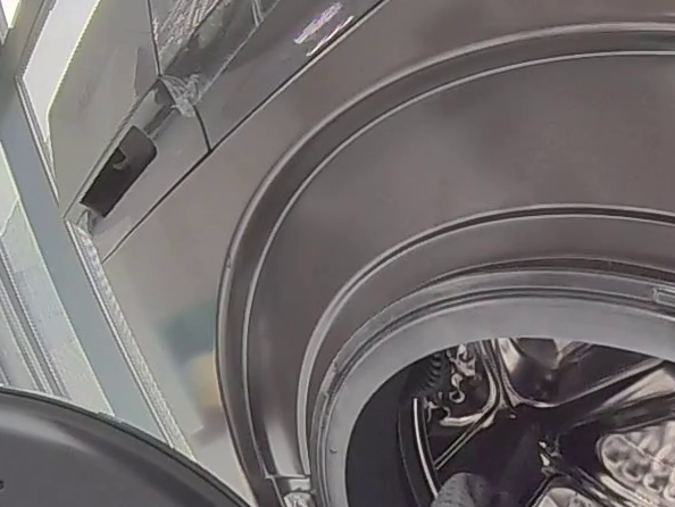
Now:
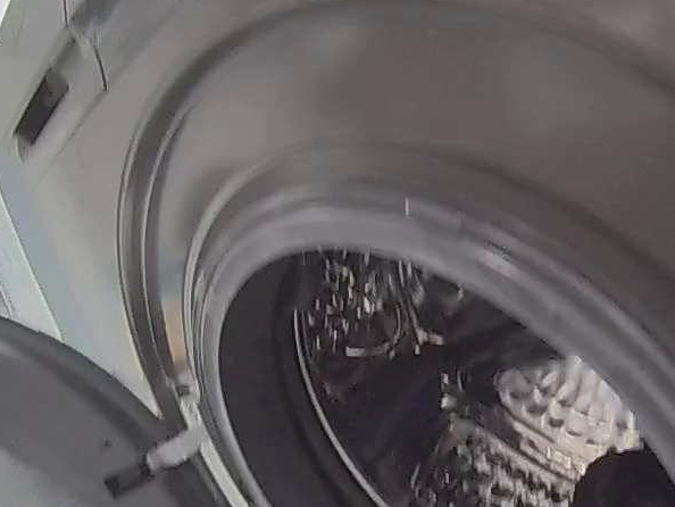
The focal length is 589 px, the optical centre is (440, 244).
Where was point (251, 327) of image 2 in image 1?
[378, 418]
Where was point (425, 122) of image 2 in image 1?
[674, 187]
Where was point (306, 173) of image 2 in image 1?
[485, 248]
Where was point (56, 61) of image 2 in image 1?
[141, 121]
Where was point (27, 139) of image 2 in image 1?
[99, 209]
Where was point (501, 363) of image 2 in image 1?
[606, 426]
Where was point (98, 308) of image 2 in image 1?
[186, 397]
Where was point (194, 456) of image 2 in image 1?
out of view
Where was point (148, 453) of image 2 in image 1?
out of view
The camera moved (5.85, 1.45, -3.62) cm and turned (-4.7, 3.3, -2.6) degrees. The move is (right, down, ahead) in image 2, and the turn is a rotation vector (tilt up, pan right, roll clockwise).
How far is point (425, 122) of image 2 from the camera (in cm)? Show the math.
Match in image 1: (674, 187)
Lens distortion: too large to triangulate
Estimated depth ≈ 18.7 cm
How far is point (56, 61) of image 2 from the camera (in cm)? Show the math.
Match in image 1: (141, 121)
Lens distortion: too large to triangulate
Estimated depth ≈ 29.1 cm
